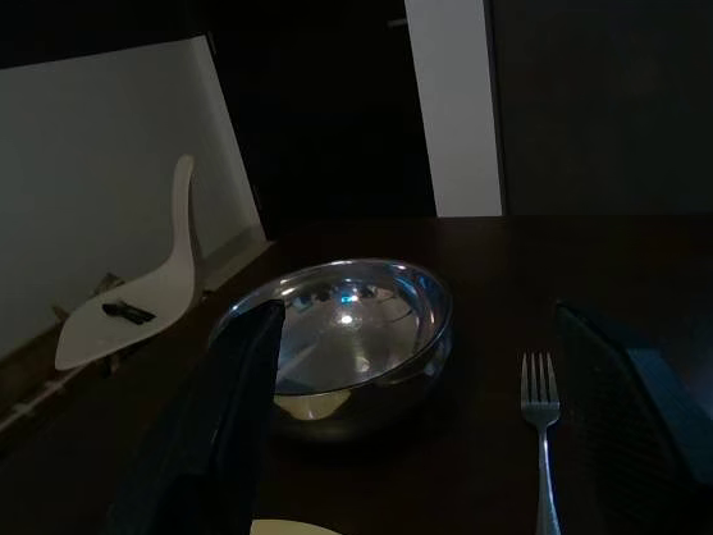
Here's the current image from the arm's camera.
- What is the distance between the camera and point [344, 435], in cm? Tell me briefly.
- The range from the camera to point [344, 435] is 29.9 centimeters.
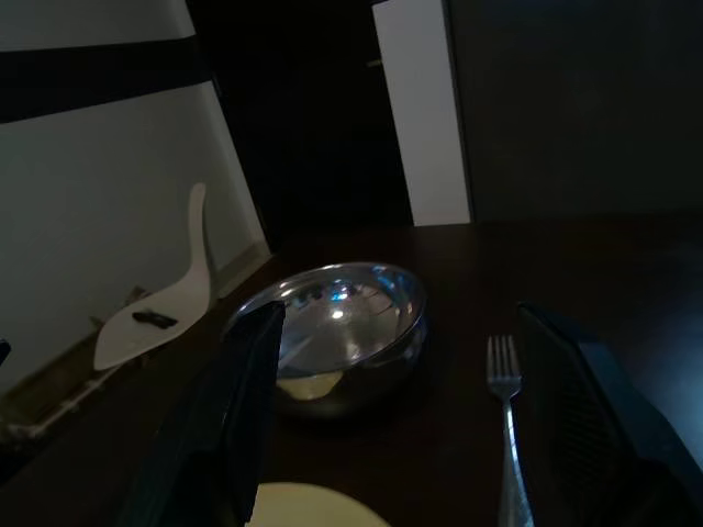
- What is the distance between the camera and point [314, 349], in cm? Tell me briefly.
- The range from the camera to point [314, 349] is 35.9 centimeters.
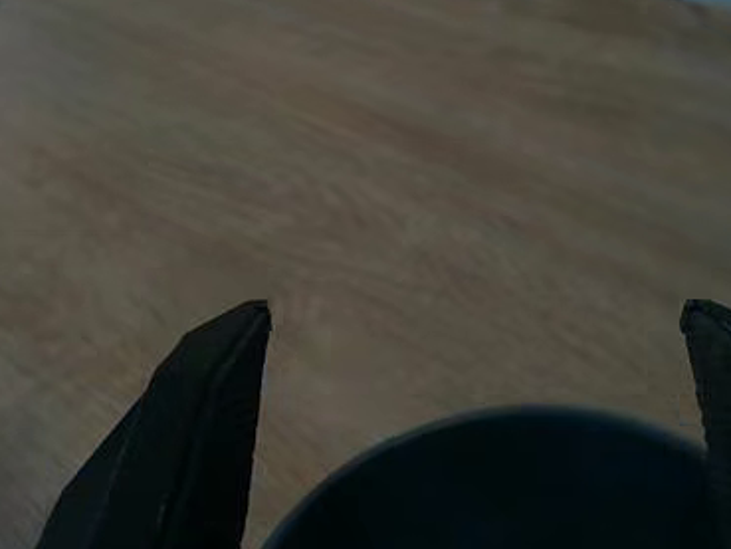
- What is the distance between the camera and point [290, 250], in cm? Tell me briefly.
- The range from the camera to point [290, 250] is 30.6 centimeters.
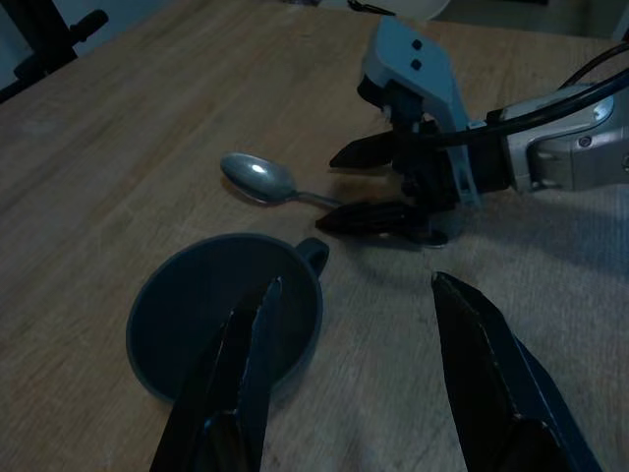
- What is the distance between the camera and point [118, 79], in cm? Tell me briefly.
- The range from the camera to point [118, 79] is 47.7 centimeters.
